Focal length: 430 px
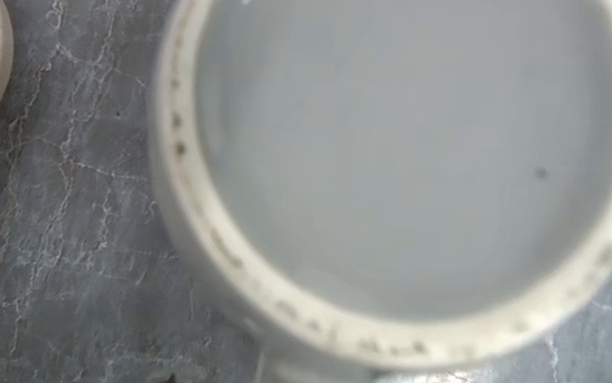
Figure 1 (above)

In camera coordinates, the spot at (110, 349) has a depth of 14.2 cm.
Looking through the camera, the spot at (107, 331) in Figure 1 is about 14.2 cm away.
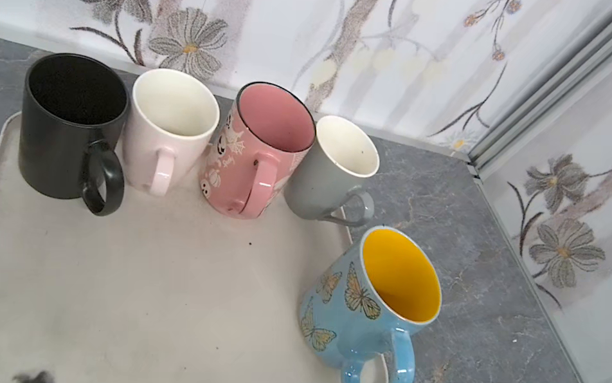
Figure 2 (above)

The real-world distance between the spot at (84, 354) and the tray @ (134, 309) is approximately 5.0 cm.
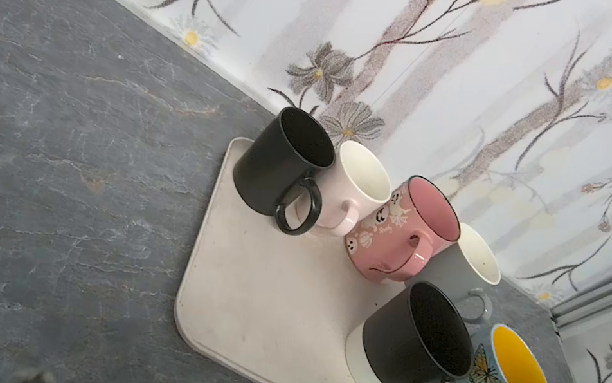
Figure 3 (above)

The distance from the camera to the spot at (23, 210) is 33.4 cm.
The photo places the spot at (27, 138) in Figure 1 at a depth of 14.0 cm.
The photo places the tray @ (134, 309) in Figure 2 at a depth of 36.4 cm.
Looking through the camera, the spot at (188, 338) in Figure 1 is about 14.4 cm away.
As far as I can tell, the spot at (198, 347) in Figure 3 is 36.2 cm from the camera.
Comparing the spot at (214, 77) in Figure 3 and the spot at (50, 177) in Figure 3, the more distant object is the spot at (214, 77) in Figure 3.
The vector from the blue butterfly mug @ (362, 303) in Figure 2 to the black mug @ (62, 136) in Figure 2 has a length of 27.3 cm.
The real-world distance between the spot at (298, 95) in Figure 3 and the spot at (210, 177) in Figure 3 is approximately 25.0 cm.
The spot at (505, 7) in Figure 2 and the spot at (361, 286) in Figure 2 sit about 50.0 cm from each other.
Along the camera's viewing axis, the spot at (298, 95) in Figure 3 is 68.3 cm out.
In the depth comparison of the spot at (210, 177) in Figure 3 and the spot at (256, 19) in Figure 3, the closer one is the spot at (210, 177) in Figure 3.
